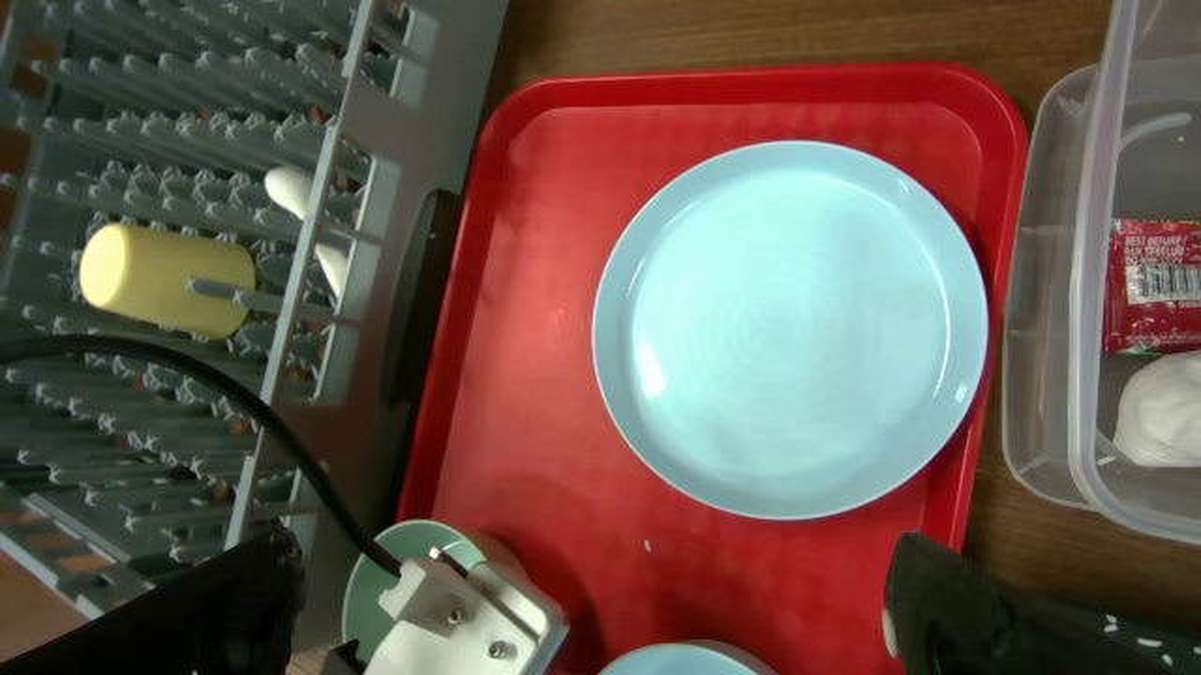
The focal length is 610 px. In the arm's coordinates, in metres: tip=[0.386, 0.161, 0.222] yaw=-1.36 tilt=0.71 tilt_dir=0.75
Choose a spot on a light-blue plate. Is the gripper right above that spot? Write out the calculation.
Light-blue plate: at (790, 319)
Going straight down, the gripper lands at: (782, 478)
Offset right in the image ≈ 0.008 m
Offset up in the image ≈ 0.078 m
Image right, in the arm's axes = (cos(yaw), sin(yaw)) = (cos(-1.36), sin(-1.36)) = (0.209, -0.978)
Image up, in the arm's axes = (-sin(yaw), cos(yaw)) = (0.978, 0.209)
Move = offset right × image right + offset up × image up = 0.008 × (0.209, -0.978) + 0.078 × (0.978, 0.209) = (0.078, 0.008) m
Target = tip + move = (0.386, 0.161) + (0.078, 0.008) = (0.464, 0.169) m
Distance to move = √(0.078² + 0.008²) = 0.078 m
Lined up (within 0.02 m)? 0.078 ≥ 0.02, so no
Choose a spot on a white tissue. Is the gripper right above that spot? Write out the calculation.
White tissue: at (1156, 439)
Going straight down, the gripper lands at: (782, 478)
Offset right in the image ≈ 0.135 m
Offset up in the image ≈ 0.019 m
Image right, in the arm's axes = (cos(yaw), sin(yaw)) = (cos(-1.36), sin(-1.36)) = (0.209, -0.978)
Image up, in the arm's axes = (-sin(yaw), cos(yaw)) = (0.978, 0.209)
Move = offset right × image right + offset up × image up = 0.135 × (0.209, -0.978) + 0.019 × (0.978, 0.209) = (0.047, -0.128) m
Target = tip + move = (0.386, 0.161) + (0.047, -0.128) = (0.433, 0.033) m
Distance to move = √(0.047² + (-0.128)²) = 0.136 m
Lined up (within 0.02 m)? 0.136 ≥ 0.02, so no
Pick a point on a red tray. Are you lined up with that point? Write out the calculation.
Red tray: at (665, 570)
Going straight down, the gripper lands at: (782, 478)
Offset right in the image ≈ -0.063 m
Offset up in the image ≈ -0.050 m
Image right, in the arm's axes = (cos(yaw), sin(yaw)) = (cos(-1.36), sin(-1.36)) = (0.209, -0.978)
Image up, in the arm's axes = (-sin(yaw), cos(yaw)) = (0.978, 0.209)
Move = offset right × image right + offset up × image up = -0.063 × (0.209, -0.978) + (-0.050) × (0.978, 0.209) = (-0.062, 0.051) m
Target = tip + move = (0.386, 0.161) + (-0.062, 0.051) = (0.324, 0.212) m
Distance to move = √((-0.062)² + 0.051²) = 0.080 m
Lined up (within 0.02 m)? 0.080 ≥ 0.02, so no
